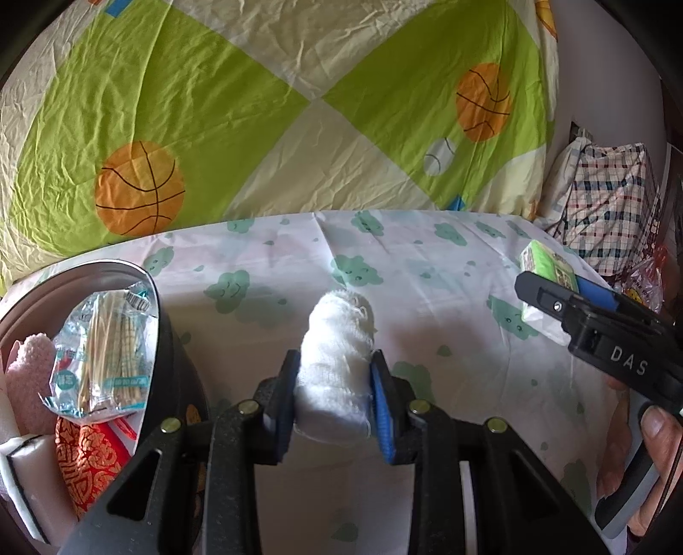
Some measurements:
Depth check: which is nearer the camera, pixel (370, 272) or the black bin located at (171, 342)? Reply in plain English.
The black bin located at (171, 342) is closest.
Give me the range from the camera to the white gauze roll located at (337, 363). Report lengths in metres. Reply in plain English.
The depth is 0.101 m.
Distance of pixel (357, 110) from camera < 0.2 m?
no
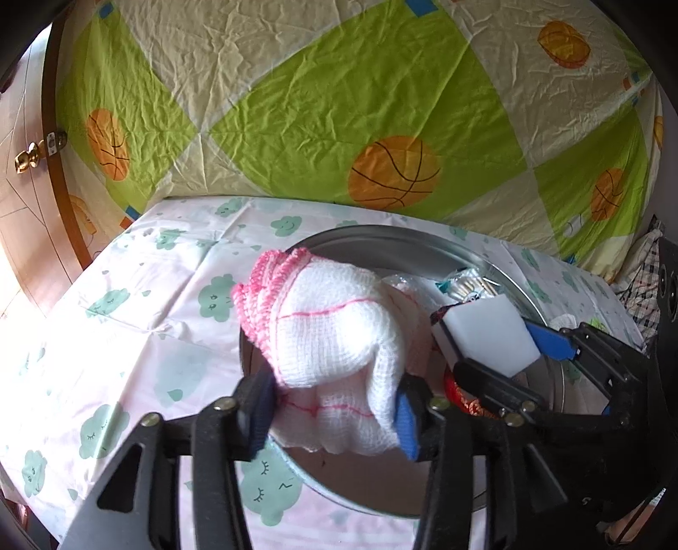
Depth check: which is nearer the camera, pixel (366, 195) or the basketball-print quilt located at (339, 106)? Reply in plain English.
The basketball-print quilt located at (339, 106) is closest.
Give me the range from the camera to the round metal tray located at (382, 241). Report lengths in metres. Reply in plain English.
The depth is 0.282 m.
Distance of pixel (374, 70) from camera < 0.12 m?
no
